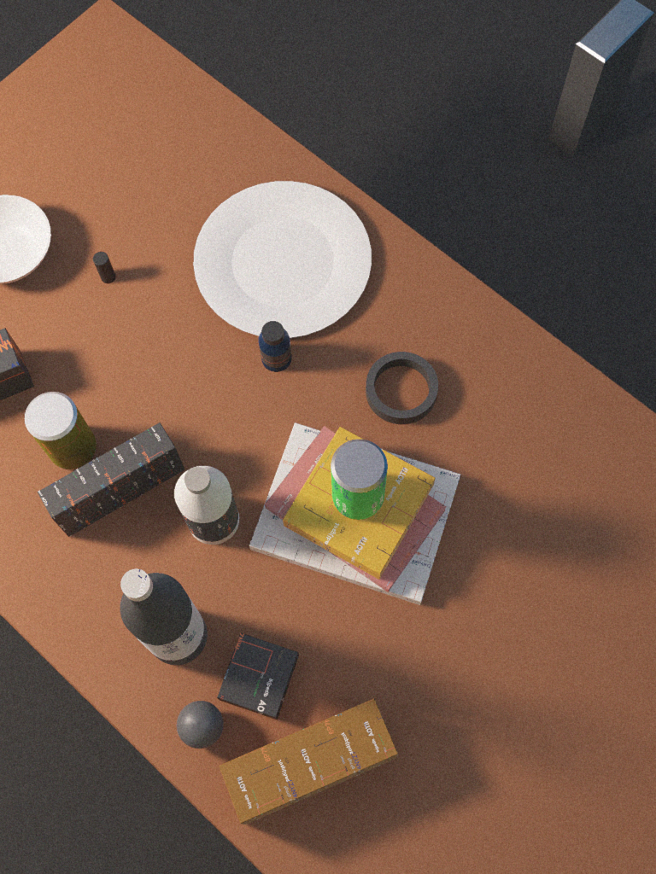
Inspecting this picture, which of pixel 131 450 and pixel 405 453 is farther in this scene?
pixel 405 453

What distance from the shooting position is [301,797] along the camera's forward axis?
4.193 feet

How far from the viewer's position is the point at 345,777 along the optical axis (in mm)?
1266

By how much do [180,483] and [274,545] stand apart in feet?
0.538

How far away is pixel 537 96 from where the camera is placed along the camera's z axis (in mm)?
2483

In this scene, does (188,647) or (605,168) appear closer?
(188,647)

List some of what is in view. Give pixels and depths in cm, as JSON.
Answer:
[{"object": "can", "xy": [359, 479], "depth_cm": 126.7}]

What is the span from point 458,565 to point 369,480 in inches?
9.12

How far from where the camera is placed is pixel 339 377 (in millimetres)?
1519

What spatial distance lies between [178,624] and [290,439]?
0.345 m

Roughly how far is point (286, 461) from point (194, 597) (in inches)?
8.46

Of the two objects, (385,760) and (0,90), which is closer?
(385,760)

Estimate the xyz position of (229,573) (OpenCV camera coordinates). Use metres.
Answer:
(-0.128, 0.177, 1.426)

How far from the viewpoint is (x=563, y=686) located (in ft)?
4.494

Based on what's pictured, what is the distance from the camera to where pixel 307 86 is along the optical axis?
2502mm

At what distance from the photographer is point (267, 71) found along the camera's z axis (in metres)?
2.519

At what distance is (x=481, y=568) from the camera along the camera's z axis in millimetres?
1423

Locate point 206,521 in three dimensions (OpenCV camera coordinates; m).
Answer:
(-0.148, 0.104, 1.338)
